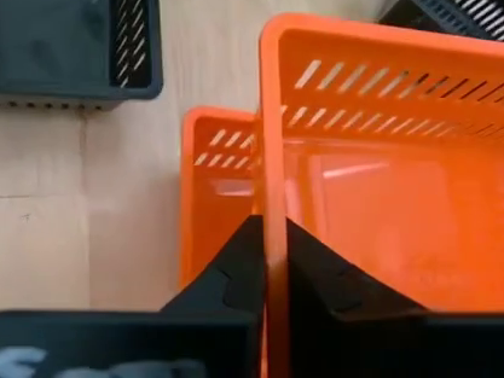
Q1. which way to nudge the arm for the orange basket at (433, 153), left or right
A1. Right

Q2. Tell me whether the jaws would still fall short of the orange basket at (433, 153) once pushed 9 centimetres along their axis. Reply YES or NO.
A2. NO

